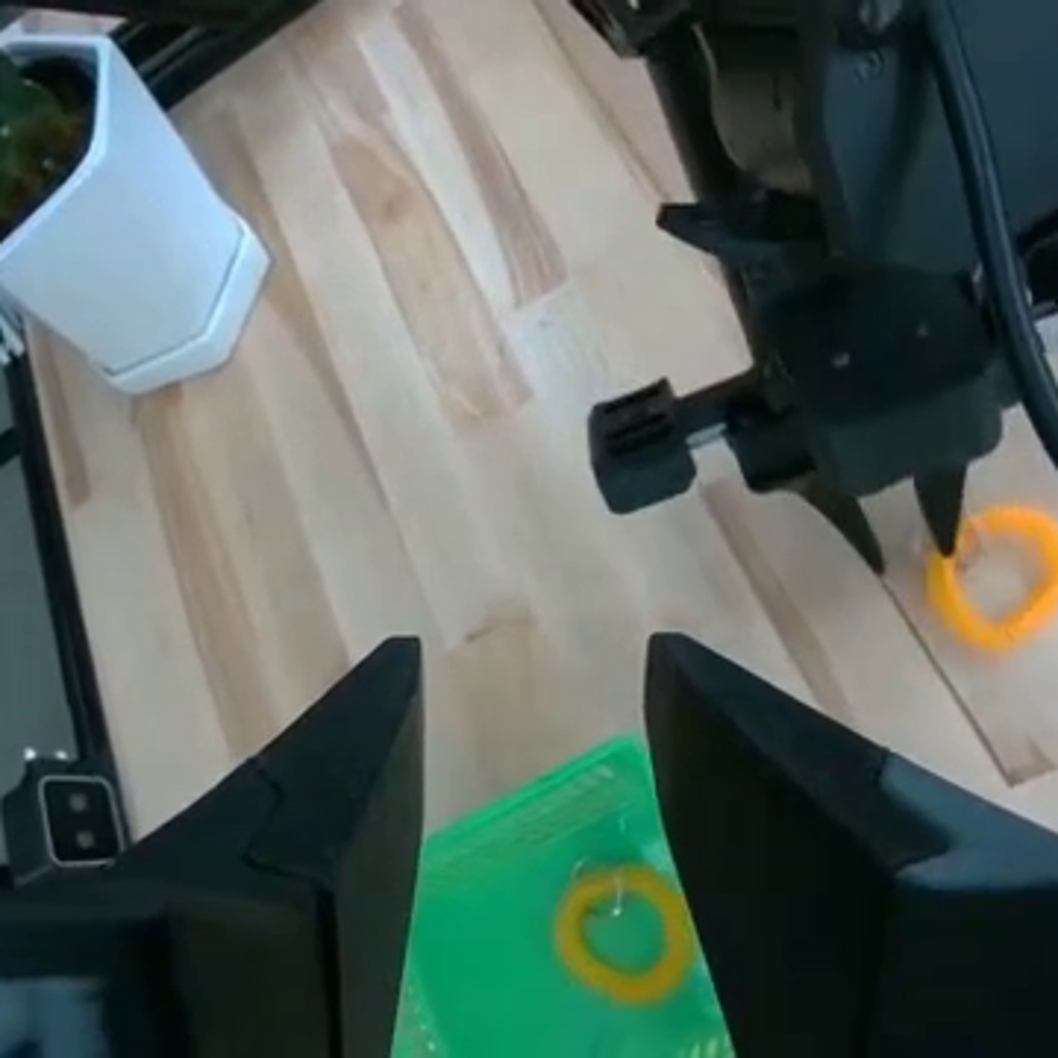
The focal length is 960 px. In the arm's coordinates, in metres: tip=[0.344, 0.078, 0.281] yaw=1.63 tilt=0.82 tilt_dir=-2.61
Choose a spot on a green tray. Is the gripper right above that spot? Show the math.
Green tray: at (498, 1003)
Going straight down, the gripper lands at: (831, 812)
Offset right in the image ~ -0.133 m
Offset up in the image ~ -0.070 m
Image right, in the arm's axes = (cos(yaw), sin(yaw)) = (cos(1.63), sin(1.63)) = (-0.059, 0.998)
Image up, in the arm's axes = (-sin(yaw), cos(yaw)) = (-0.998, -0.059)
Move = offset right * image right + offset up * image up = -0.133 * (-0.059, 0.998) + (-0.070) * (-0.998, -0.059) = (0.078, -0.129) m
New position = tip + move = (0.344, 0.078) + (0.078, -0.129) = (0.422, -0.051) m
Distance to move = sqrt(0.078**2 + (-0.129)**2) = 0.151 m
Lined up (within 0.02 m)? 0.151 >= 0.02, so no
